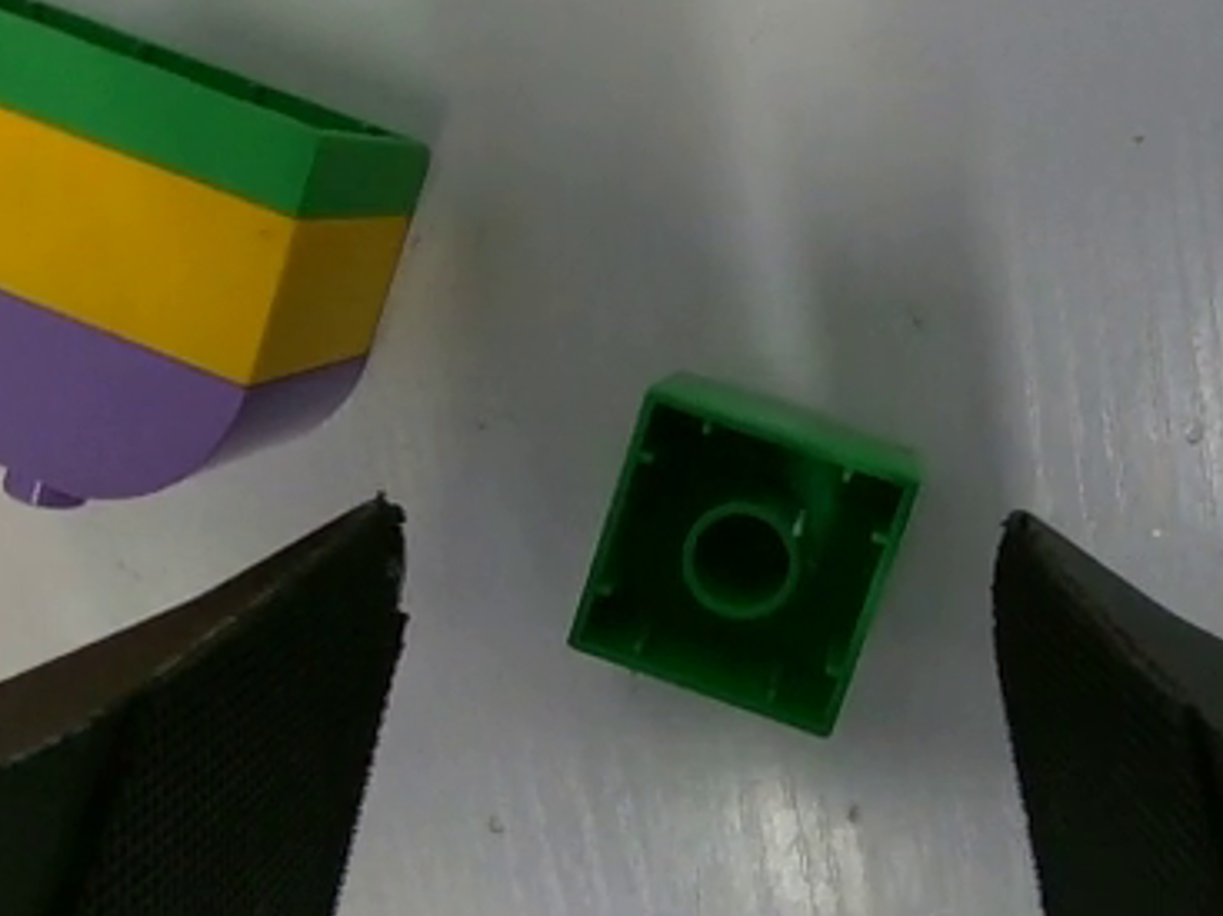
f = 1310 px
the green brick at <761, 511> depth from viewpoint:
15.8 centimetres
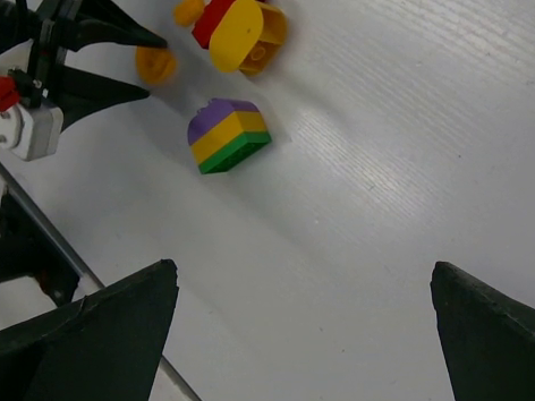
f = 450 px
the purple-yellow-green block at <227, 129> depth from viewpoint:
37.2 centimetres
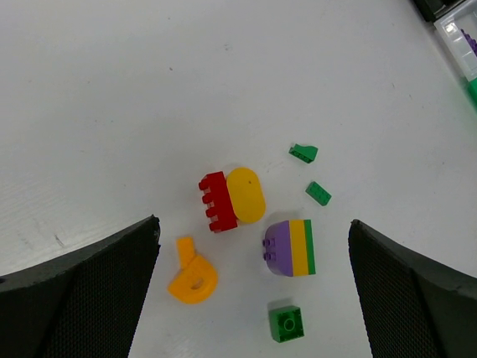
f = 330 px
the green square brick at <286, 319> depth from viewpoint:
36.4 centimetres
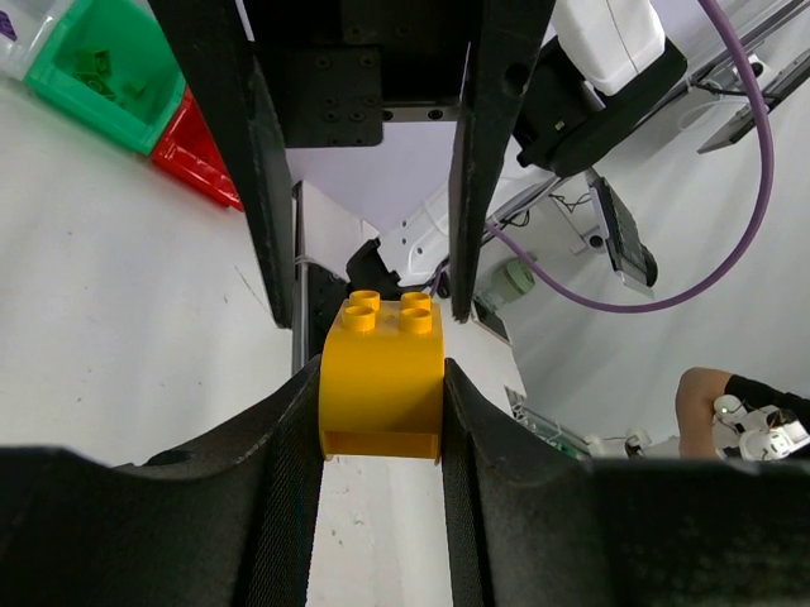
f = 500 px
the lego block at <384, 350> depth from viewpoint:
12.9 centimetres
